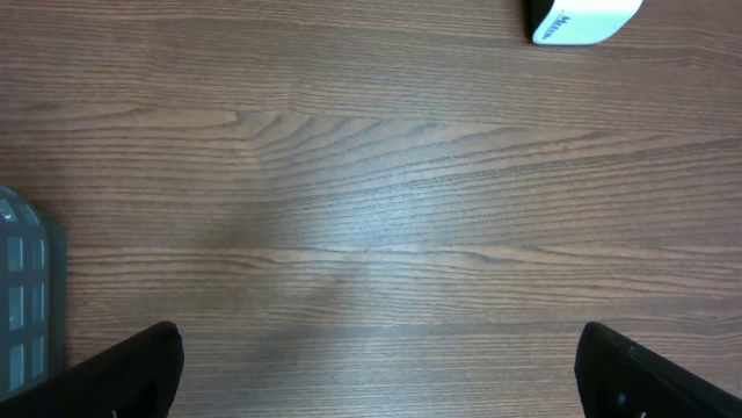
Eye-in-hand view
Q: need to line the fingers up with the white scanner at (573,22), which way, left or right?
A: Right.
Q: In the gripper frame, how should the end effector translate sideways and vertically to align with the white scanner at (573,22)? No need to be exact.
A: 19 centimeters to the right, 8 centimeters up.
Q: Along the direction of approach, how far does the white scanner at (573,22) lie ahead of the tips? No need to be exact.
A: 33 centimeters.
